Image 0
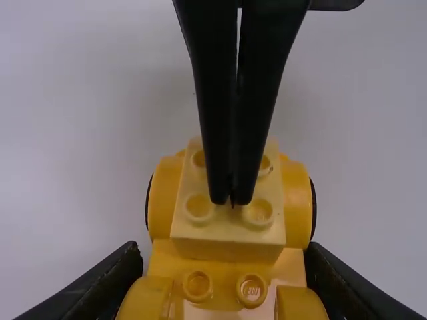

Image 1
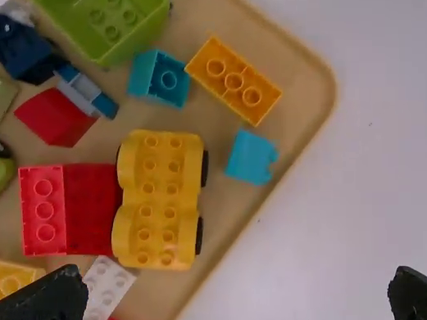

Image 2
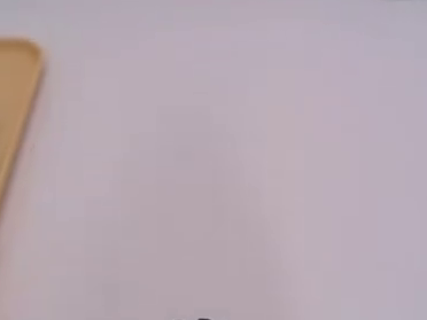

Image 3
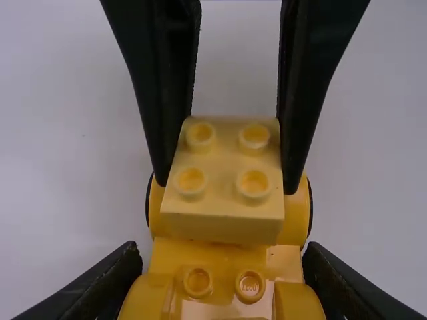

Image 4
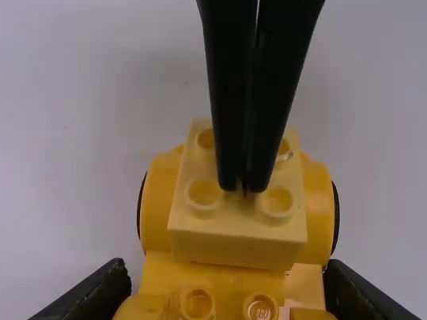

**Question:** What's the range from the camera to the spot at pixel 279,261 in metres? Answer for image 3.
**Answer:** 0.086

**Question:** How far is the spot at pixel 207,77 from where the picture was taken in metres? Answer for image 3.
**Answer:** 0.178

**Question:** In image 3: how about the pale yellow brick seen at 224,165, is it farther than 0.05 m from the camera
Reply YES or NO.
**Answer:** YES.

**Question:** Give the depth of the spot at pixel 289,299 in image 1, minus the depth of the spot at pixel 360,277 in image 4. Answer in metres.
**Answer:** 0.166

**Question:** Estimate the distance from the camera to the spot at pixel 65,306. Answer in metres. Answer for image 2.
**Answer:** 0.224

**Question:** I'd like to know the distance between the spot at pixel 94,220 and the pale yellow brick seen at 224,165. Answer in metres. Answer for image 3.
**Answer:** 0.075

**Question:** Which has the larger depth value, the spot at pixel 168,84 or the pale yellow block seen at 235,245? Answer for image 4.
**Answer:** spot at pixel 168,84

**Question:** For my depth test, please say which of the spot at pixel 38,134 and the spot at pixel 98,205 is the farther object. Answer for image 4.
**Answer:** spot at pixel 38,134

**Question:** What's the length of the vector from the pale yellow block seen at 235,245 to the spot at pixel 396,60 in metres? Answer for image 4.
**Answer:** 0.160

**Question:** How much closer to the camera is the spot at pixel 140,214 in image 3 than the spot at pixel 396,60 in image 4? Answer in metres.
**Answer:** 0.054

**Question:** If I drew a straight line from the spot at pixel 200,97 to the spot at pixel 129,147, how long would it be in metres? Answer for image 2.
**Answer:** 0.077

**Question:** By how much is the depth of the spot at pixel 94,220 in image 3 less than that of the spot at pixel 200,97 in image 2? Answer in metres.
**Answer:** 0.235

